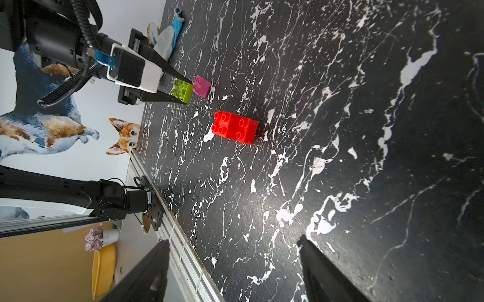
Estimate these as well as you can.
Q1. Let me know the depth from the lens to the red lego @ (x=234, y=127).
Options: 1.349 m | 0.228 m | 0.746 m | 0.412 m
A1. 0.228 m

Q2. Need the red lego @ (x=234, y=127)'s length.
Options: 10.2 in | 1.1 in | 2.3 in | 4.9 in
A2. 2.3 in

